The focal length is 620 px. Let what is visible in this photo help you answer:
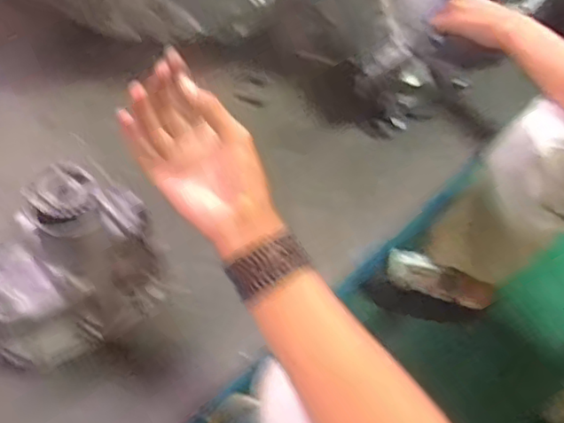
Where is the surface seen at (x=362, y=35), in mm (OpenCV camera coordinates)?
(110, -242, 858)

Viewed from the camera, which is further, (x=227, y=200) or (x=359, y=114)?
(x=359, y=114)

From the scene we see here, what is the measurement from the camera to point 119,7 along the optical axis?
937 mm

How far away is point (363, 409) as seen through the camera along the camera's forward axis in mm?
487

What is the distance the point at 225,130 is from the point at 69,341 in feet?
0.832

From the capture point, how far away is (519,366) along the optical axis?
1280 millimetres

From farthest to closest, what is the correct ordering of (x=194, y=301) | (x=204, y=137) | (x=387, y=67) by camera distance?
(x=387, y=67)
(x=194, y=301)
(x=204, y=137)

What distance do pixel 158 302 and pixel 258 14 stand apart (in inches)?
17.66

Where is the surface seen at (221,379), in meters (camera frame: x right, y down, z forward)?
(-0.061, 0.168, 0.616)

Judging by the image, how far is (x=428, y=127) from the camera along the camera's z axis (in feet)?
2.843

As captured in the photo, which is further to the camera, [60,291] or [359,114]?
[359,114]

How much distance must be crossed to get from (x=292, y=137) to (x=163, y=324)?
1.225ft

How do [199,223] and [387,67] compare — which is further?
[387,67]

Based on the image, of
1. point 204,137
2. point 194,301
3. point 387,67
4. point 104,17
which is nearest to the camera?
point 204,137

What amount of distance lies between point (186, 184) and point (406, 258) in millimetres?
688

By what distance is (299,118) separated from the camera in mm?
894

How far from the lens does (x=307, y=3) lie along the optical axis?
0.944 meters

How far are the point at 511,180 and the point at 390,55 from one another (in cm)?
22.9

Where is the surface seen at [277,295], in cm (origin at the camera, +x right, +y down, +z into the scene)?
(-0.4, 6.9, 50.6)

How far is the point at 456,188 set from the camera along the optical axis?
89.9 centimetres

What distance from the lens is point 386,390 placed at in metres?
0.490

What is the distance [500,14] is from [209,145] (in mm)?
516

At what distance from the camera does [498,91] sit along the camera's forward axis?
3.241 ft
